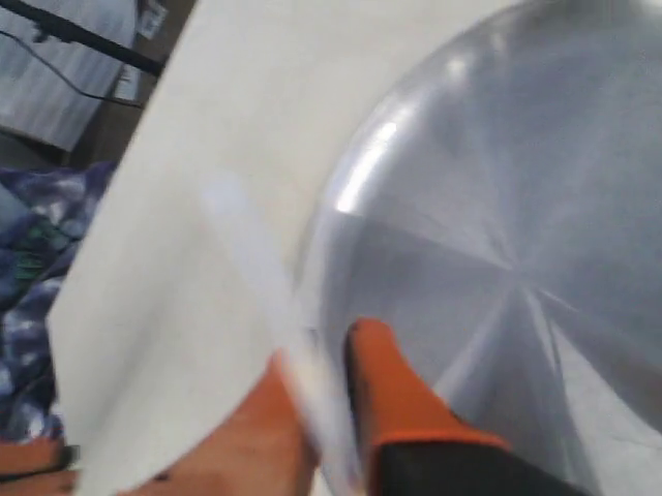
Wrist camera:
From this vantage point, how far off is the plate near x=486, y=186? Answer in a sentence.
In this image, the depth of the plate near x=486, y=186 is roughly 23.8 cm.
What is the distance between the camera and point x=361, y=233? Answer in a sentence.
The camera depth at point x=361, y=233 is 28.8 cm.
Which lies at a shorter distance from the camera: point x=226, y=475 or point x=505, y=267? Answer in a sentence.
Out of point x=226, y=475 and point x=505, y=267, closest to the camera is point x=226, y=475.
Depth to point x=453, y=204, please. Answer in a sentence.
Along the camera's viewing axis, point x=453, y=204 is 24.9 cm out.
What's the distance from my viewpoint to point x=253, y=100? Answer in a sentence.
From the lens, point x=253, y=100 is about 44.1 cm away.
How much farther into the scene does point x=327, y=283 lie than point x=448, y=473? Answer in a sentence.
From the viewpoint, point x=327, y=283 is farther than point x=448, y=473 by approximately 23.2 cm.
